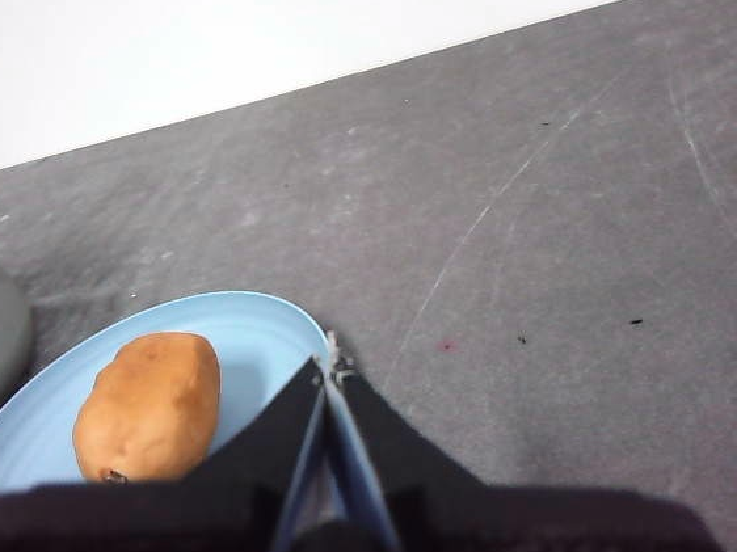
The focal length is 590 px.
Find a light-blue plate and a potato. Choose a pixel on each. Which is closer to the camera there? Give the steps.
Light-blue plate: pixel (260, 335), depth ≈ 35.1 cm
Potato: pixel (147, 420), depth ≈ 25.0 cm
Depths: 25.0 < 35.1
Answer: potato
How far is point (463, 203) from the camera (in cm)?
41.8
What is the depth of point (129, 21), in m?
0.750
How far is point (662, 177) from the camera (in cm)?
37.2
